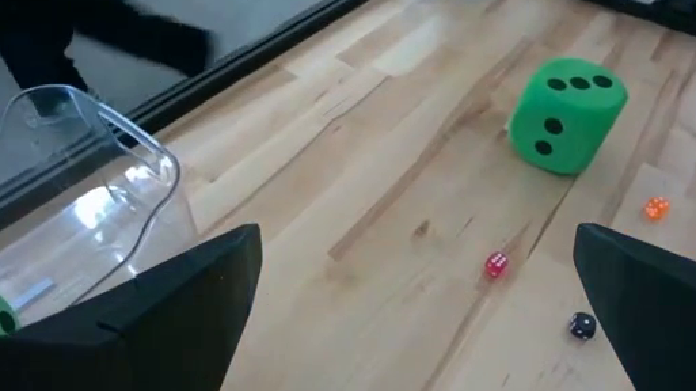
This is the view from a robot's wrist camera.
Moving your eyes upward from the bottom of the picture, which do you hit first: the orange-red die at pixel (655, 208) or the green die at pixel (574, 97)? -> the orange-red die
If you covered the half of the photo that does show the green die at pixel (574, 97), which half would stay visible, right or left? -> left
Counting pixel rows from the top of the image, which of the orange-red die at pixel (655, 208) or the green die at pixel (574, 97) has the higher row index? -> the orange-red die
